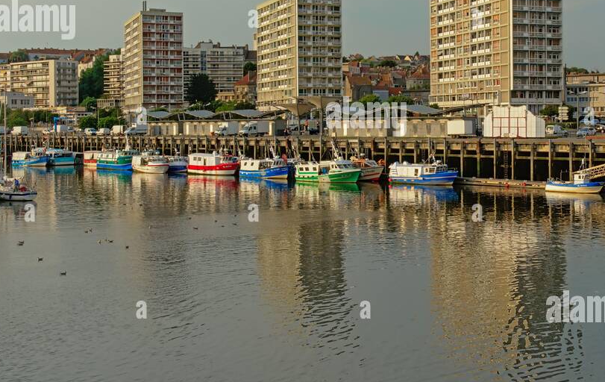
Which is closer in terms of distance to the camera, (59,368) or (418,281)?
(59,368)

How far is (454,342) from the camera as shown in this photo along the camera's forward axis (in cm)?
2507

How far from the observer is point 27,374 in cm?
2355

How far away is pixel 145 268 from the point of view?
37952mm

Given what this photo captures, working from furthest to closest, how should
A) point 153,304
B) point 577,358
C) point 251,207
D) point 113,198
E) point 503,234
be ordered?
point 113,198
point 251,207
point 503,234
point 153,304
point 577,358

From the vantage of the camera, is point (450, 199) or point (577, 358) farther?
point (450, 199)

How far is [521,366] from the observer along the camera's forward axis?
22.8 metres

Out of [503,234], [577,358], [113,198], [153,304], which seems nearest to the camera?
[577,358]

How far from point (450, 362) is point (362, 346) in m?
2.83

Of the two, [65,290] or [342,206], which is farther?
[342,206]

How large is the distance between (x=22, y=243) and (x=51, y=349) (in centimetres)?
2140

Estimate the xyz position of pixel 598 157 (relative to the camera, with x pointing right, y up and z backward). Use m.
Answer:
(25.37, 2.87, -69.26)

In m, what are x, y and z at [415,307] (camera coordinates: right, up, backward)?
(4.01, -4.12, -29.43)

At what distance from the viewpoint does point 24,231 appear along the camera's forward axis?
5074cm

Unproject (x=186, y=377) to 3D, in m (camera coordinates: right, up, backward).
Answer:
(-3.09, -5.03, -22.90)

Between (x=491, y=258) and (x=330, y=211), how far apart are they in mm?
21497

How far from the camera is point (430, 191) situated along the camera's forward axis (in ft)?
233

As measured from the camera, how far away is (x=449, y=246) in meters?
41.8

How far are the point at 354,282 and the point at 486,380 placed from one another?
12.3m

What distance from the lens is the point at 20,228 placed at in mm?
52108

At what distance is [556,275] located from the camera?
1330 inches

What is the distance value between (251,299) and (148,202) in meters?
38.7

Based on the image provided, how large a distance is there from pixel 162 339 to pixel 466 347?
9.37 meters
